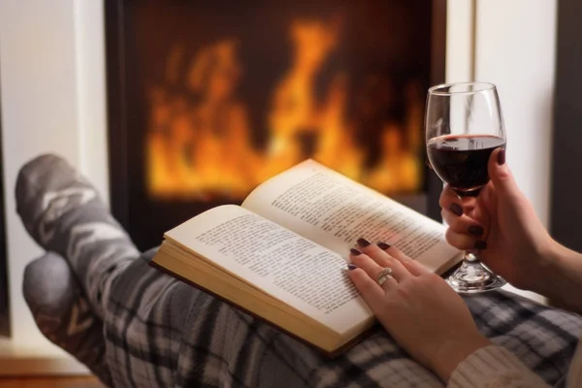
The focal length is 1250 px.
1. Jaw opening for the red wine? I need it in mm. Roughly is fine. Digits only.
60
2. Jaw opening for the wine glass seen at 466,156? I need it in mm. Roughly is fine. Digits only.
62
3. Which is the far one, the wine glass seen at 466,156 or the gray wool sock seen at 65,312?
gray wool sock
4. What is the Euclidean distance between the wine glass seen at 466,156 and the book page seen at 347,214? I need it in mm. Roughly is fine. Digits only.
118
5. What would the wine glass seen at 466,156 measure tip to tip? I need it in mm. Roughly is fine. Digits only.
168
6. Distance of the open book from the lens? I need it in mm. Roughly is fine. Digits only.
985
